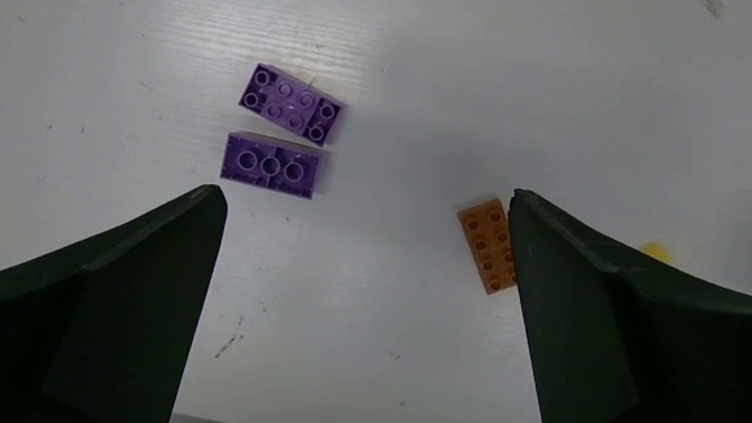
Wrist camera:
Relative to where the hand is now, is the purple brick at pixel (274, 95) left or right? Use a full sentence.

Measured against the claw, the purple brick at pixel (274, 95) lies left.

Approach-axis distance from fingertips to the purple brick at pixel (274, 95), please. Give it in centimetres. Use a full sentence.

In the gripper's forward direction, the gap from the tips to the purple brick at pixel (274, 95) measures 15.6cm.

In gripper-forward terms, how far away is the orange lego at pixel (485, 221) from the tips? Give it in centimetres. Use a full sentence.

Moving straight along its axis, the tool tip reaches the level of the orange lego at pixel (485, 221) after 10.5cm.

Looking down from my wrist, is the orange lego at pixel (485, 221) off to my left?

No.

